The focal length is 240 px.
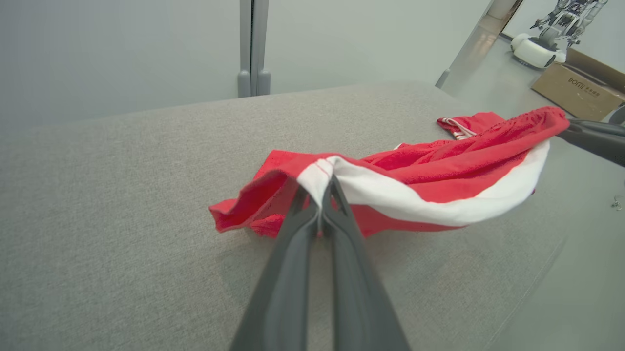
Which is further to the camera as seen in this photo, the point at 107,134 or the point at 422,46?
the point at 422,46

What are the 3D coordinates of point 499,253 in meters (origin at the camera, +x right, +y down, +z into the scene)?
(0.269, 0.124, 0.330)

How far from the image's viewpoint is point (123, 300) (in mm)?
195

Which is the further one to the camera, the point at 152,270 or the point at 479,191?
the point at 152,270

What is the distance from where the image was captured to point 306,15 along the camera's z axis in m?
0.701

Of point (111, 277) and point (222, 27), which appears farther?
point (222, 27)

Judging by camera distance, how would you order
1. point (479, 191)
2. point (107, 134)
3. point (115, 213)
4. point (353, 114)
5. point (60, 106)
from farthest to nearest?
point (60, 106) → point (353, 114) → point (107, 134) → point (115, 213) → point (479, 191)

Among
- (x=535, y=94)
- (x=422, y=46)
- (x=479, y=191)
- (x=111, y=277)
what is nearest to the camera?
(x=479, y=191)

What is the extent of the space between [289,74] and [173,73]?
0.360 m

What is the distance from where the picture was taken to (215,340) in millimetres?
194

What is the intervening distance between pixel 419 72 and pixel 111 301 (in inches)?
50.76

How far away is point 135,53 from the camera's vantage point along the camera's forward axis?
1.859 feet

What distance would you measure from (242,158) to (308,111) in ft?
0.557

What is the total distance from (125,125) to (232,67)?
45.2 cm

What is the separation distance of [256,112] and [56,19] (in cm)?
47.9

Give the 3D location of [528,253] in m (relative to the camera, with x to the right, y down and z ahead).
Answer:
(0.337, 0.134, 0.353)

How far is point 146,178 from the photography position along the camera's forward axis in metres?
0.274

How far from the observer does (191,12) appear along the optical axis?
1.851 ft

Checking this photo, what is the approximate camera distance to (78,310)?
183 millimetres

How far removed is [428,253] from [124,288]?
0.325 m

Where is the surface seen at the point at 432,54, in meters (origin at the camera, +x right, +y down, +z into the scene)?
(0.554, -0.519, 1.073)

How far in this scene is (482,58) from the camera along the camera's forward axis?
245.8 cm

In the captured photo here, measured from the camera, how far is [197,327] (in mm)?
196
